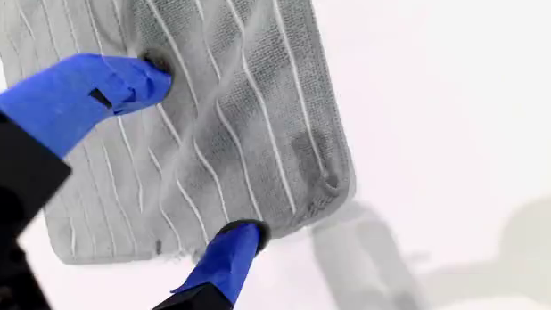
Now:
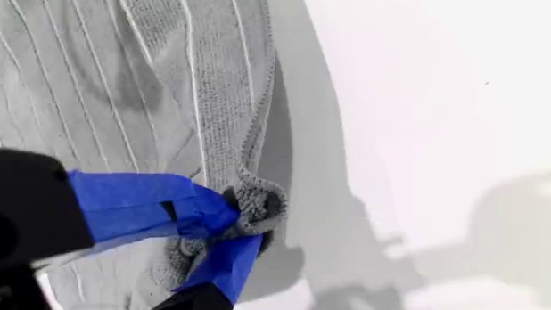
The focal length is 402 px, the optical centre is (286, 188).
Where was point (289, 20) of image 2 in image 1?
out of view
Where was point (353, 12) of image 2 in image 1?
out of view
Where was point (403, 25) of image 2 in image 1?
out of view
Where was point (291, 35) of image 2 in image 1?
out of view
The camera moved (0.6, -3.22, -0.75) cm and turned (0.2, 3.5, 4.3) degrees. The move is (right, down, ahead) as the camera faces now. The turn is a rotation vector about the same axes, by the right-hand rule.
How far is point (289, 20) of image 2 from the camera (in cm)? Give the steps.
In image 1: out of view, so can't triangulate
Estimated depth ≈ 19.3 cm
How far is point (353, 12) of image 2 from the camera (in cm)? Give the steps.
In image 1: out of view, so can't triangulate
Estimated depth ≈ 18.2 cm
